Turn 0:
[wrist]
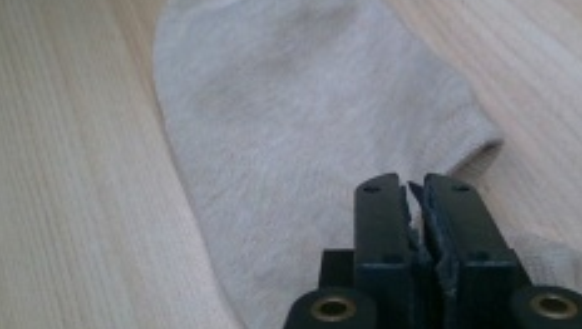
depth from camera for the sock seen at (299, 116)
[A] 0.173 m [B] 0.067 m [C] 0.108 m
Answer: A
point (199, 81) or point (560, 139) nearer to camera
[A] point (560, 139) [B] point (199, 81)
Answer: A
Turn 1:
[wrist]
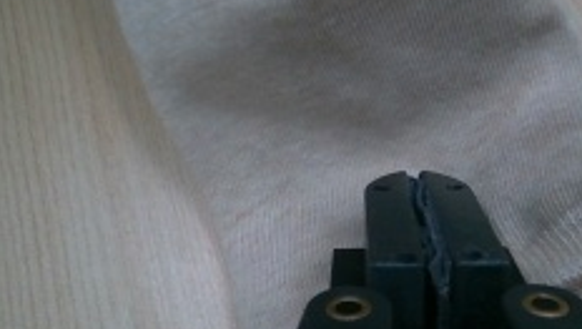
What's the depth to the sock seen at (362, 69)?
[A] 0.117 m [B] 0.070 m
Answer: A
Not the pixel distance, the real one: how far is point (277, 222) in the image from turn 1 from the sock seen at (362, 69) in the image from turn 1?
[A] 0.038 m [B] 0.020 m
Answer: A
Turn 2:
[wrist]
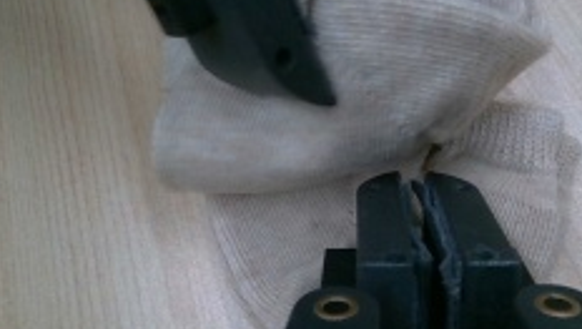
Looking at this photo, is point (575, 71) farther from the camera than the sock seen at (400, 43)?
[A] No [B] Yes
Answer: B
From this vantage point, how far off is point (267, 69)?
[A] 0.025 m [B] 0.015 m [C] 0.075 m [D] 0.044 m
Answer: C
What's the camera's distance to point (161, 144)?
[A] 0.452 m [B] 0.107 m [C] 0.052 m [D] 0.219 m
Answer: B
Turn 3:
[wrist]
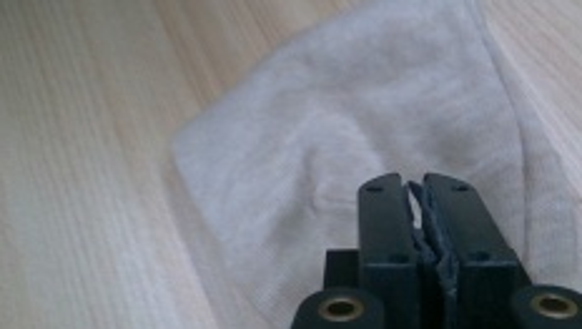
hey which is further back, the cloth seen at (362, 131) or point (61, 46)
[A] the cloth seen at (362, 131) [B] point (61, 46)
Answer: B
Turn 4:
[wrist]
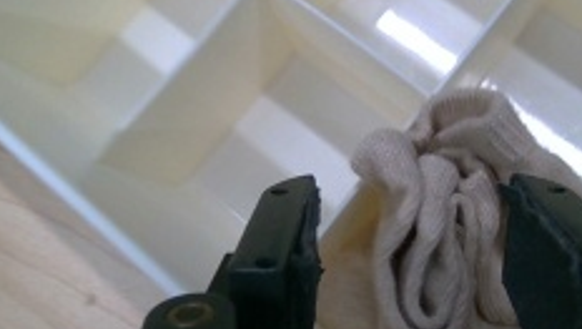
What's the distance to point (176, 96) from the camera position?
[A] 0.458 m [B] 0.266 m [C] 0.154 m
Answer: C
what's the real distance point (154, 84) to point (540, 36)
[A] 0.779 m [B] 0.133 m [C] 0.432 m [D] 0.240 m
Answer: B
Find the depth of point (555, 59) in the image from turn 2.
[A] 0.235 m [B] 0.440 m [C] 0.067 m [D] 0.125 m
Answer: D
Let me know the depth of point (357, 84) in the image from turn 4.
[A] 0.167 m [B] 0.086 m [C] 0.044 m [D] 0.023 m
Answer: A
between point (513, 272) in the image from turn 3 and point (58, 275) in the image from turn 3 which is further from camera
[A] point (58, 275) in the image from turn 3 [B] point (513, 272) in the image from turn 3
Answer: A
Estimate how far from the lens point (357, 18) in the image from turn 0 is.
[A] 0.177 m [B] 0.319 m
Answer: A
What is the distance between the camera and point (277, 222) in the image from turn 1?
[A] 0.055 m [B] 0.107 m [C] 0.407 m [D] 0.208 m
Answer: B
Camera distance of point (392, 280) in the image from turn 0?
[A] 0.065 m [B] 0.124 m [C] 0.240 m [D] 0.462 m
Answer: A
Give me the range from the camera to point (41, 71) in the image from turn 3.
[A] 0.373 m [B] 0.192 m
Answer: B
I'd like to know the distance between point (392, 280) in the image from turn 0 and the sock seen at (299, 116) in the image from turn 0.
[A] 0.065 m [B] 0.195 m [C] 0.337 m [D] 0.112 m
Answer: D
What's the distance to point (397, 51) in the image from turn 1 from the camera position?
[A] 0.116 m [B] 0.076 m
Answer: A
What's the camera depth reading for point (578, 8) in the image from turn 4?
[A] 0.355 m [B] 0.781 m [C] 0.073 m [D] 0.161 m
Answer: D
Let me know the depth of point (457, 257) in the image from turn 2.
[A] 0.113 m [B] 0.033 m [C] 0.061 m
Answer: C
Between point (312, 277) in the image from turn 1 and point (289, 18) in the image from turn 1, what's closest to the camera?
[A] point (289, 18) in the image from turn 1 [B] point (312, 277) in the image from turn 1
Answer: B
